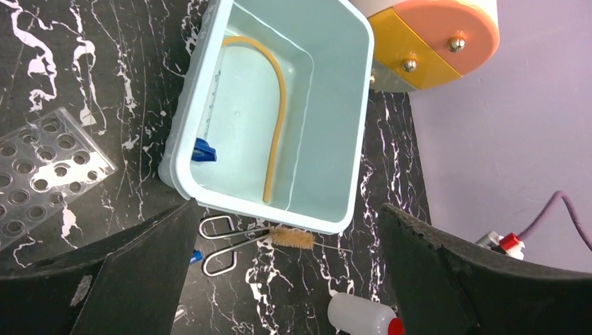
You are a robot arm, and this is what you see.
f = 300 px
Input: What's the extra depth of the spot at (x=408, y=70) beyond the spot at (x=188, y=209), in centimeters? A rough figure will do. Return JSON.
Output: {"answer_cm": 35}
Input: Quick one: how much further out is the spot at (x=131, y=70) than the spot at (x=519, y=320), in centimeters? A rough figure will do. Return JSON.
Output: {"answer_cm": 29}
Input: Tell me the distance from the viewpoint to the spot at (x=355, y=254). Report lengths in centimeters. A rough figure will do. Return JSON.
Output: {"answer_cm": 57}
Input: Need depth of the spot at (x=52, y=193) from the camera. Report lengths in centimeters. A rough figure will do. Return JSON.
Output: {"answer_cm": 29}
Input: What's the 3D distance the spot at (x=408, y=70) to the spot at (x=52, y=193), in centimeters? A rough figure will do. Return JSON.
Output: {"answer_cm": 50}
Input: Is the spot at (x=343, y=20) at less than 30 cm from the camera? Return JSON.
Output: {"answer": false}
